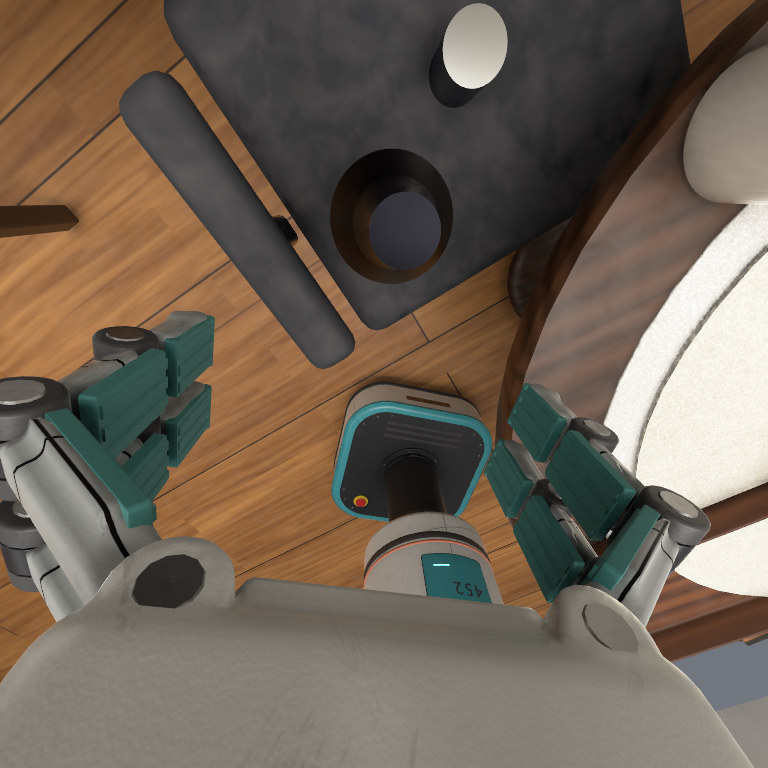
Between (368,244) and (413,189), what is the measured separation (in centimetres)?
4.0

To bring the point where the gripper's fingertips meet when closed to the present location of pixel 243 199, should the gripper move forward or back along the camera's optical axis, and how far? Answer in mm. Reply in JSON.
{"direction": "forward", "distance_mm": 184}

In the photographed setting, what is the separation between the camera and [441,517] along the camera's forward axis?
2.657 feet

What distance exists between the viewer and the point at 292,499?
4.740ft

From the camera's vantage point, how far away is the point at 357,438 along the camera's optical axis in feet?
3.560

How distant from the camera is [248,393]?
122.3 cm

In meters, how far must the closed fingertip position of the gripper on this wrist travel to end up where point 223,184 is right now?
0.290

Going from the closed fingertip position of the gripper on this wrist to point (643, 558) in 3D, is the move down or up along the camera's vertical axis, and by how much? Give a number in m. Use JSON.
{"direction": "down", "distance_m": 0.026}

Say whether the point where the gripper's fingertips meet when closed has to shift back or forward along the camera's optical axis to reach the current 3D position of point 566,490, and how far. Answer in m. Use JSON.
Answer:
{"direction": "back", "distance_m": 0.036}

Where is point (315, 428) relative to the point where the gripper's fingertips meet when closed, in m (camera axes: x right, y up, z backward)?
(-0.237, -0.151, -1.150)

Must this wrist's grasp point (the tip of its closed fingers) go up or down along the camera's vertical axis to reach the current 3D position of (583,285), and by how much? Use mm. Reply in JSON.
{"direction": "up", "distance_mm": 93}

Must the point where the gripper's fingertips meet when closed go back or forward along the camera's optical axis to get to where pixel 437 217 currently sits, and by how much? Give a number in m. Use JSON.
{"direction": "forward", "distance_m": 0.031}

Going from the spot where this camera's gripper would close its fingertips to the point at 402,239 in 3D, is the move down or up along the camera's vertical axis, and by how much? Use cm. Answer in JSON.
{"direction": "up", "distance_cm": 8.1}

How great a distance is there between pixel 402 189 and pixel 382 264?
0.047 metres

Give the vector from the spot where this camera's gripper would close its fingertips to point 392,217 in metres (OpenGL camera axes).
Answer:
(0.011, 0.090, -0.030)

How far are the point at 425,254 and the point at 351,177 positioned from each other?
102 millimetres

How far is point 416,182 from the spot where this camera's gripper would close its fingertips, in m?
0.152

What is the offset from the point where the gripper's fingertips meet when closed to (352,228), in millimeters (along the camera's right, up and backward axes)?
(-13, 109, -87)

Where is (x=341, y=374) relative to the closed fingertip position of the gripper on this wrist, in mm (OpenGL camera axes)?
(-134, 40, -1058)

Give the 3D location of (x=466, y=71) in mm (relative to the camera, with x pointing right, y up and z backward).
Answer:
(78, 295, -343)
